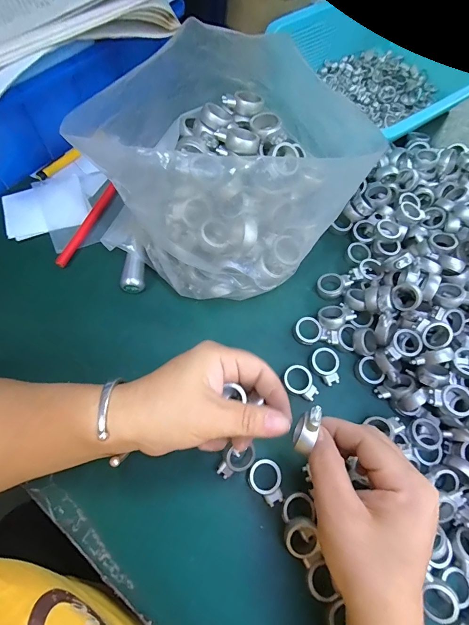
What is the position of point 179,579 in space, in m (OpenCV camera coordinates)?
(-0.041, 0.195, 0.250)

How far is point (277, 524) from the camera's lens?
0.27 metres

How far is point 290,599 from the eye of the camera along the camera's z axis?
0.25m

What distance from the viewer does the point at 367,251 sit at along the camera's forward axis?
0.36 meters

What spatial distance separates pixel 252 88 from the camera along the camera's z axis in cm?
27.6

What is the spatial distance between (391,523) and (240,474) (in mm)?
122

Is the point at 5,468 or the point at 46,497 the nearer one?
the point at 5,468

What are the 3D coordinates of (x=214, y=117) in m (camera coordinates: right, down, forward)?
(-0.016, -0.152, 0.265)

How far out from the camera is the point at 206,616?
245 mm

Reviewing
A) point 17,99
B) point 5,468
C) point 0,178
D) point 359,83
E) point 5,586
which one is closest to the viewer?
point 5,586

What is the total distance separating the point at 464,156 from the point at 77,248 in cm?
42.7

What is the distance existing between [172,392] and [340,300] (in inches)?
8.06

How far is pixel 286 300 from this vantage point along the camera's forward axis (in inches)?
13.39

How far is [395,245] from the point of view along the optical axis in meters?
0.35

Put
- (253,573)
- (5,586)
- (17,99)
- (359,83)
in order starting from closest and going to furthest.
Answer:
(5,586)
(253,573)
(17,99)
(359,83)

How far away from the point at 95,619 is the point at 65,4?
441mm

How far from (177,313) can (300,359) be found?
0.12 metres

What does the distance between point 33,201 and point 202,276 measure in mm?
197

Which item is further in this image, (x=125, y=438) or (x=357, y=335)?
(x=357, y=335)

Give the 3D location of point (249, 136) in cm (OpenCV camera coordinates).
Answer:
(1.2, -13.5, 26.2)

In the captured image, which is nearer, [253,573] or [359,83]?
[253,573]

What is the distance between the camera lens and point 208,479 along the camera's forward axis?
0.27 metres

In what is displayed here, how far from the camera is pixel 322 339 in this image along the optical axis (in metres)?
0.32
